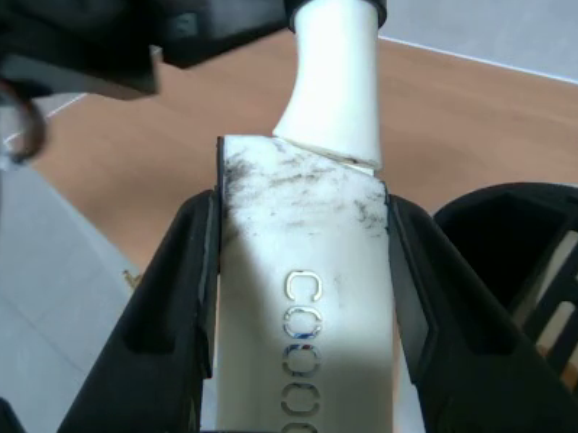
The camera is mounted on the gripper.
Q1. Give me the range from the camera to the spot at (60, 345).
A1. approximately 1104 millimetres

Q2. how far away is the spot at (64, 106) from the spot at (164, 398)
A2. approximately 999 millimetres

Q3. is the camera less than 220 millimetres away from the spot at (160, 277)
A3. yes

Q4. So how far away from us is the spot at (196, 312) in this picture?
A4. approximately 89 millimetres

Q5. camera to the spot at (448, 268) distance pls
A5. approximately 103 millimetres

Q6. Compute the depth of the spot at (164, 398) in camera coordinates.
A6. approximately 71 millimetres

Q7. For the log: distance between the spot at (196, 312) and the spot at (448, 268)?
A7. approximately 54 millimetres

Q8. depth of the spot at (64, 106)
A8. approximately 933 millimetres

